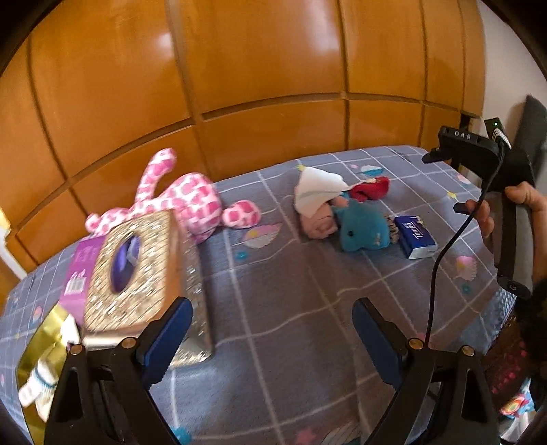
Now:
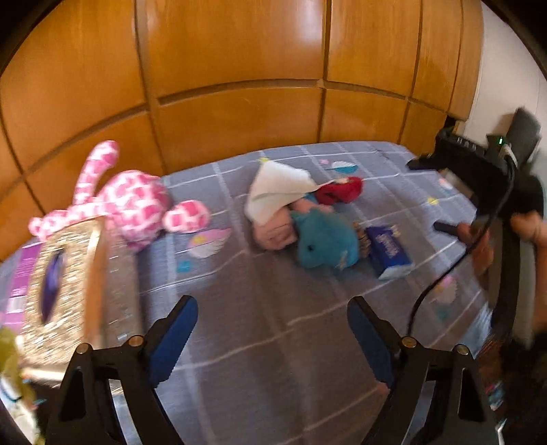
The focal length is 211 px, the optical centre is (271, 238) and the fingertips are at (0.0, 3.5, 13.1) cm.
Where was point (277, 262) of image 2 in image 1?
[322, 248]
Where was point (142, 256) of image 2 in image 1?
[202, 248]
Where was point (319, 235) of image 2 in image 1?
[357, 222]
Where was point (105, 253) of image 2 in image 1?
[179, 236]
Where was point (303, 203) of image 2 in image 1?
[341, 200]
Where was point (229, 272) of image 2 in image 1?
[282, 258]
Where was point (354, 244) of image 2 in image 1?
[386, 230]
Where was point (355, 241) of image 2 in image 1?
[386, 228]
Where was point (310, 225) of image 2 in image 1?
[349, 215]
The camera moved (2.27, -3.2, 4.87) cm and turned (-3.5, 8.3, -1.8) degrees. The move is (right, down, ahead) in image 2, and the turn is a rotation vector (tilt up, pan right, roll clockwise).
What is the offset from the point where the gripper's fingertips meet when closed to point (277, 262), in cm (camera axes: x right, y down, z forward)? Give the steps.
Same point in image 1: (322, 248)
Lens distortion: small
Corrected for the turn = (322, 248) rotated by (3.5, -8.3, 1.8) degrees = (290, 236)
Disparity in y = 236 − 262 = -26 px
Pixels from centre = 236 − 238 = -2 px
Depth = (focal length × move down − pixels from centre × move ahead) ÷ disparity = (211 × (-3.2) − (-2) × 4.87) ÷ (-26) = (-675.2 − (-9.74)) ÷ (-26) = -665.46 ÷ (-26) = 25.6 cm
Right of the camera = (x − centre x) × depth ÷ focal length = (277 − 271) × 25.6 ÷ 211 = 0.7 cm
Down from the camera = (y − centre y) × depth ÷ focal length = (262 − 238) × 25.6 ÷ 211 = 2.9 cm
Offset = (right, down, depth) − fingertips = (0.7, 2.9, 25.6) − (0.0, 3.5, 13.1) = (0.7, -0.6, 12.5) cm
Would the fingertips close on that exact spot? no
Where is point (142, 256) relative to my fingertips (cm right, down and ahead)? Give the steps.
Same point in image 1: (202, 248)
Lens distortion: too large to triangulate
Estimated depth ≈ 25.8 cm
Right of the camera ≈ -18.4 cm
Down from the camera ≈ 2.5 cm
Offset = (right, down, depth) − fingertips = (-18.4, 2.5, 25.8) − (0.0, 3.5, 13.1) = (-18.4, -1.0, 12.7) cm
Would the fingertips close on that exact spot? no
